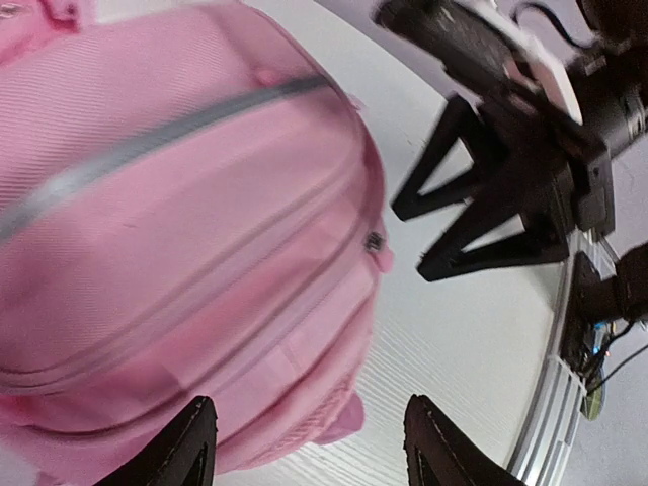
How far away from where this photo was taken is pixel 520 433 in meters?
0.29

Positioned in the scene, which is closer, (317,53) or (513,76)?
(513,76)

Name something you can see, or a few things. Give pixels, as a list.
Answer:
- bag (182, 233)

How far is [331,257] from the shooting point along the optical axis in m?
0.17

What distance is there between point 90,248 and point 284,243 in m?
0.08

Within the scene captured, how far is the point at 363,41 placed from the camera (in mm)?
475

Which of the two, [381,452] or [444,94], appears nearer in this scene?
[381,452]

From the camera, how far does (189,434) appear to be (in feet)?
0.23

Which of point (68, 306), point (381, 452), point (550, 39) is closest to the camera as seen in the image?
point (68, 306)

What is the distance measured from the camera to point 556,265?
16.57 inches

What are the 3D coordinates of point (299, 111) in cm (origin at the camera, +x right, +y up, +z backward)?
(-0.8, 6.4, -17.0)

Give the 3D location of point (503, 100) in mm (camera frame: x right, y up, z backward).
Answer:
(95, 68, -147)

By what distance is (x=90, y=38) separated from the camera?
0.13 metres

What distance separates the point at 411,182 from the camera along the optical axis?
19.0 centimetres

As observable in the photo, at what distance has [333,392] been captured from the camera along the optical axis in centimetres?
18.4

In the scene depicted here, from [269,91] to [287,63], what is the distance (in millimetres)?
29

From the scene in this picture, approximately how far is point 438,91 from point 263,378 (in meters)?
0.50

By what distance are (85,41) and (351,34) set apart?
44.2cm
